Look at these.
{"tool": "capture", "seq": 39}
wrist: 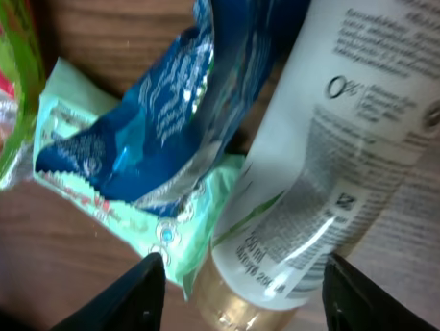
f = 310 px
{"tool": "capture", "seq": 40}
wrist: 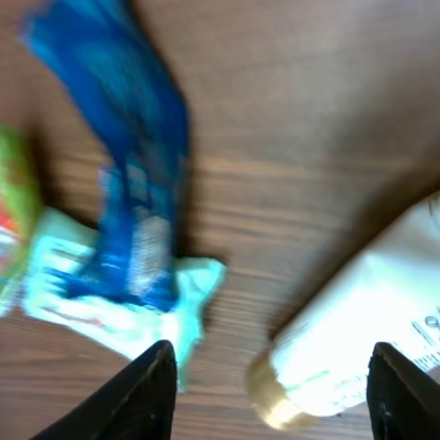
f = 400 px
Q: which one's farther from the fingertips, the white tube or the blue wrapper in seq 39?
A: The white tube
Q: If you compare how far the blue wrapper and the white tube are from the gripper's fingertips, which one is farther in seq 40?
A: The blue wrapper
